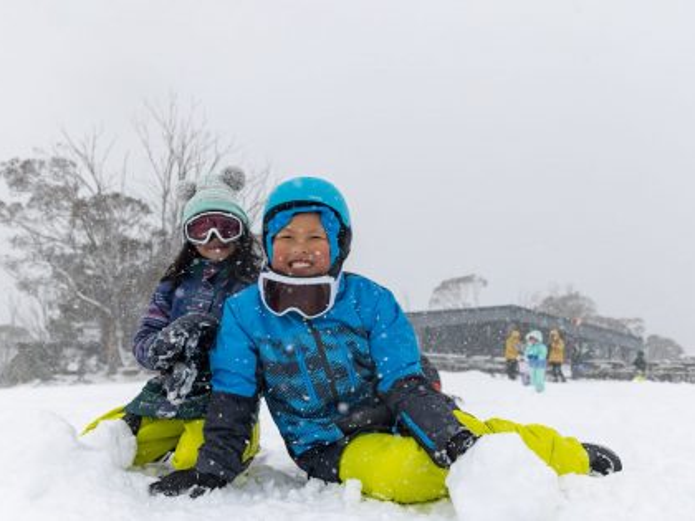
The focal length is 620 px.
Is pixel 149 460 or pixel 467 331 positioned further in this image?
pixel 467 331

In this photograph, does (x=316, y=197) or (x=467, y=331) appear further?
(x=467, y=331)

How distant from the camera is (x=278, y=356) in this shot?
98.1 inches

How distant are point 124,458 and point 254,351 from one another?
0.75 metres

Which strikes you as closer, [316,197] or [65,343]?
[316,197]

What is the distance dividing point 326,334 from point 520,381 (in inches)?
587

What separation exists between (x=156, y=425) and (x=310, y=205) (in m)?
1.33

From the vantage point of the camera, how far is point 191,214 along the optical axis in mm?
3139

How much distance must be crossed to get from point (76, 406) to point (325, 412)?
5.05m

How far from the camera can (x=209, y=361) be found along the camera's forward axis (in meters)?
2.82

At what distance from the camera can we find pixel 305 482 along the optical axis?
2596 mm

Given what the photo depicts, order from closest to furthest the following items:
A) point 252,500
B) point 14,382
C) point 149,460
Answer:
point 252,500, point 149,460, point 14,382

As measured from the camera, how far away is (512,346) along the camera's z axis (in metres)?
17.7

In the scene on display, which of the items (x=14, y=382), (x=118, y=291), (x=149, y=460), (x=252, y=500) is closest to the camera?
(x=252, y=500)

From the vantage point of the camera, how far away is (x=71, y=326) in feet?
79.8

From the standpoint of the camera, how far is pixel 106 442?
258 centimetres

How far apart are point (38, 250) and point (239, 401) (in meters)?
24.5

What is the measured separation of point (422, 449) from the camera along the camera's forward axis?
2.14 m

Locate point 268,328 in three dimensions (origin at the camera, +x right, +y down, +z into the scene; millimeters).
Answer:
(-315, 272, 2507)

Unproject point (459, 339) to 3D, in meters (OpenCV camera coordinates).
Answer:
(5.02, 3.57, 28.03)

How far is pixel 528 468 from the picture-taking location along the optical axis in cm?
170

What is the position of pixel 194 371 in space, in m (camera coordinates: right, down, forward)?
(-0.69, 0.50, 2.81)

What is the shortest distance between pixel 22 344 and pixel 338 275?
85.3 ft
